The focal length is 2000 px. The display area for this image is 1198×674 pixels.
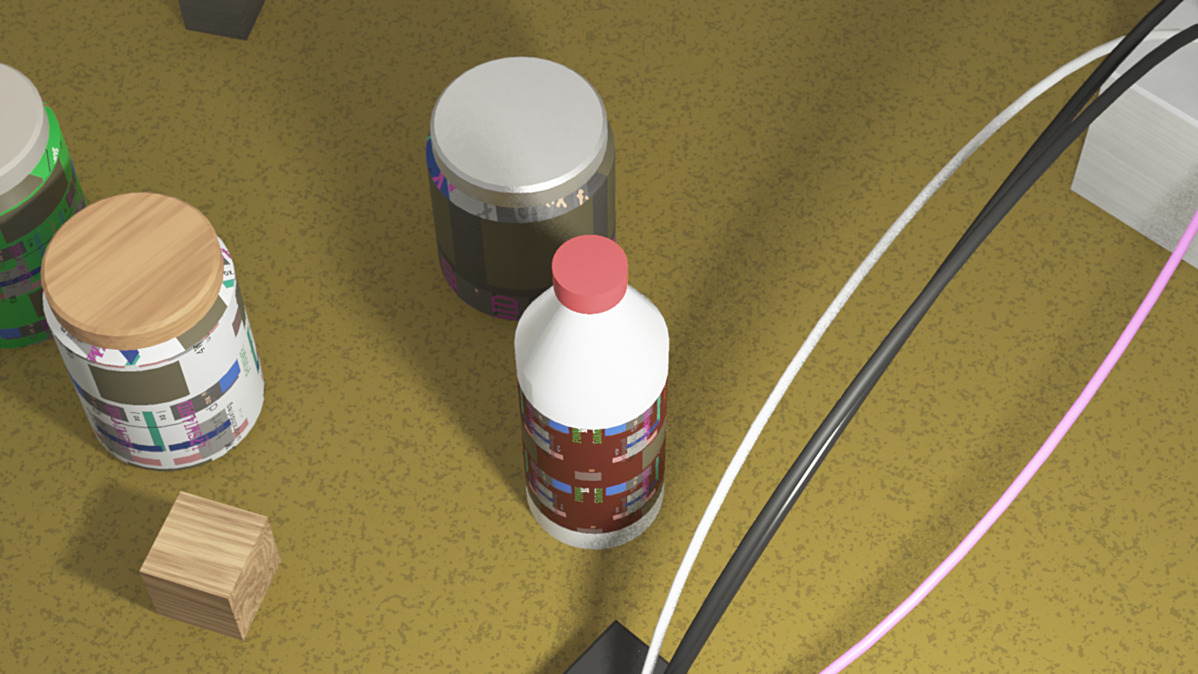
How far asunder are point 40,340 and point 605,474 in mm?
307

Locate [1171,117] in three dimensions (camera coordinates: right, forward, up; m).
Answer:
(0.273, 0.951, 0.104)

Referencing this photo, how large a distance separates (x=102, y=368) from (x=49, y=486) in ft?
0.34

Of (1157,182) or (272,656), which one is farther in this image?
(1157,182)

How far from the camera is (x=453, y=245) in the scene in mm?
961

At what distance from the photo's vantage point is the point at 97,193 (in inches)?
41.14

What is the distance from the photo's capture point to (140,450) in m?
0.93

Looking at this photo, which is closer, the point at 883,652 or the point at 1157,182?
the point at 883,652

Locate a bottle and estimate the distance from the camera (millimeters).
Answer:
(593, 399), 820 millimeters

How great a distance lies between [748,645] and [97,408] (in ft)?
1.03

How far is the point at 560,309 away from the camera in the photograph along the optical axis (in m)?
0.81

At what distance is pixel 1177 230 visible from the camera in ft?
3.28

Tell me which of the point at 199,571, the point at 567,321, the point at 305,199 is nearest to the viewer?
the point at 567,321

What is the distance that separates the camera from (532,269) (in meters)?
0.95

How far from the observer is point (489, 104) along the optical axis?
93.7cm

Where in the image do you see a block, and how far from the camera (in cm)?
[210, 565], 87.5 cm

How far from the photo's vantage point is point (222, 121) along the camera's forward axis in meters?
1.07

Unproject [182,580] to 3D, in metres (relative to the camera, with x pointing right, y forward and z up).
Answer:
(-0.181, 0.871, -0.106)

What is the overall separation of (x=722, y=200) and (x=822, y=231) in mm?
55
